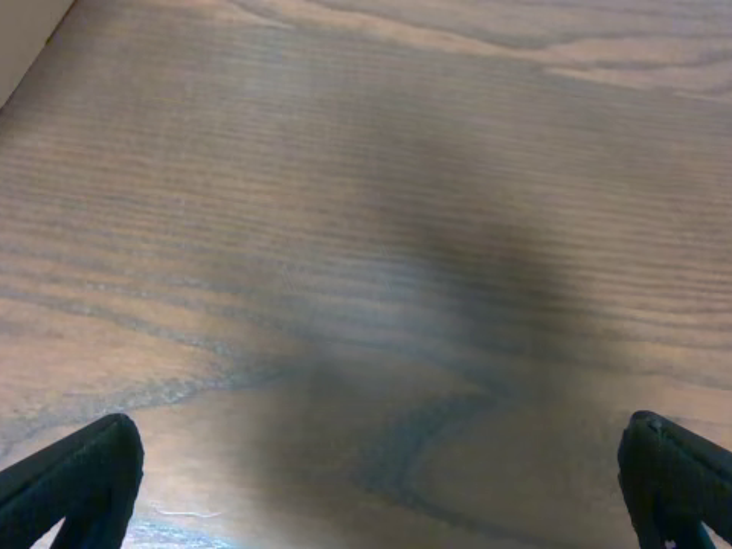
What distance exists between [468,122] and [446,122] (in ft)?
0.04

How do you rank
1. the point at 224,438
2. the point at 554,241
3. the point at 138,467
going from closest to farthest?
the point at 138,467
the point at 224,438
the point at 554,241

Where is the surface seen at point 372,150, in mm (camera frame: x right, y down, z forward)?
(3, -59, 236)

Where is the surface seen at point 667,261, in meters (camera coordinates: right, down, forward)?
(0.141, -0.006, 0.227)

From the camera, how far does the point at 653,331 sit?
8.37 inches

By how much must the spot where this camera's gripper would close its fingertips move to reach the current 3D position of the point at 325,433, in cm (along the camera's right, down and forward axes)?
(-1.7, 2.5, 8.9)

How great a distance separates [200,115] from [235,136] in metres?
0.02

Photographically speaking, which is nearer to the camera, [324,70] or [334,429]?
[334,429]

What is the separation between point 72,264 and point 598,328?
22.0 cm

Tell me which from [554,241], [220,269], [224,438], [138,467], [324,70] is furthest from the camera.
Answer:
[324,70]

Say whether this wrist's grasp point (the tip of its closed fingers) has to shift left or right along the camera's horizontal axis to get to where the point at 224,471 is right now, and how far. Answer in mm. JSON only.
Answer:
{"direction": "left", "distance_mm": 52}

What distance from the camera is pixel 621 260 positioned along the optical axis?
225 mm

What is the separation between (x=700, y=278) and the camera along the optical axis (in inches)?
8.87

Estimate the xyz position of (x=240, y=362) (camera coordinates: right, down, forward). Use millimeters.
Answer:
(-48, 34, 191)

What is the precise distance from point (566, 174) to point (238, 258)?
6.35 inches

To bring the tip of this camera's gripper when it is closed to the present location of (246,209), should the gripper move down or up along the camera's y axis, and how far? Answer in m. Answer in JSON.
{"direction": "up", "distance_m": 0.063}

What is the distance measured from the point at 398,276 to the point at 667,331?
120 mm

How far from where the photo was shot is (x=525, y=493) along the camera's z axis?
18.2 centimetres

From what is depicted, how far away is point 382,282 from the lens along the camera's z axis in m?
0.21

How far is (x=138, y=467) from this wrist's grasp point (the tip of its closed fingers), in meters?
0.05

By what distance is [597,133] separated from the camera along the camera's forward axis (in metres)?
0.25

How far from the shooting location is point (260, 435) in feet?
0.60

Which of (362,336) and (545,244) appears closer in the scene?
(362,336)

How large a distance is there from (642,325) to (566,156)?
90mm

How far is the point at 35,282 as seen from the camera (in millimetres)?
196

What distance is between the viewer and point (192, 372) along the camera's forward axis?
188 millimetres

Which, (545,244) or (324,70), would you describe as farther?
(324,70)
